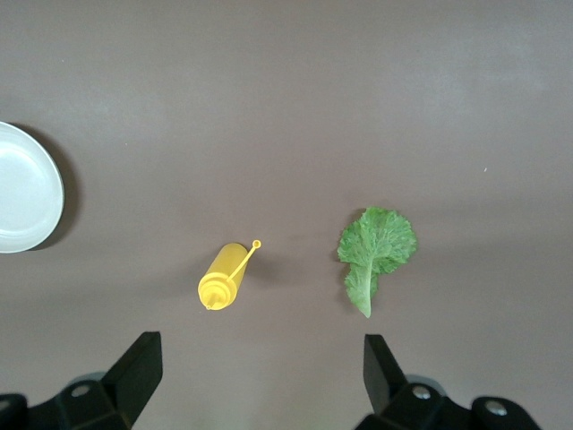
Which one's nearer, the spot at 559,113 or the spot at 187,370?
A. the spot at 559,113 B. the spot at 187,370
A
How far away does the spot at 427,316 sit from the point where this was shot?
A. 588 millimetres B. 335 millimetres C. 108 millimetres D. 190 millimetres
A
Camera distance of the spot at 358,58?
A. 503 millimetres B. 280 millimetres
A
